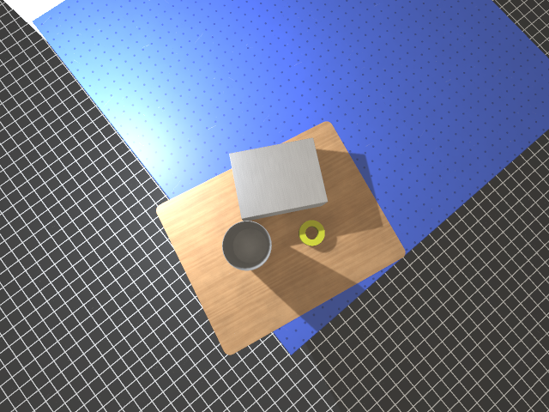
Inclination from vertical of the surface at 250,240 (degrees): 90
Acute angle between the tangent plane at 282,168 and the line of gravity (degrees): 90
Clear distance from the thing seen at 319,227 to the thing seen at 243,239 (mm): 77
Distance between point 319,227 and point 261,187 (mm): 172
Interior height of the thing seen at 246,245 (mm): 119
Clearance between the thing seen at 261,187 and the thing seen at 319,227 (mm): 30
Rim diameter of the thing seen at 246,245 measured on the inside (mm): 97
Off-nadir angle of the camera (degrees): 8
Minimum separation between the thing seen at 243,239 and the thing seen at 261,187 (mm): 12
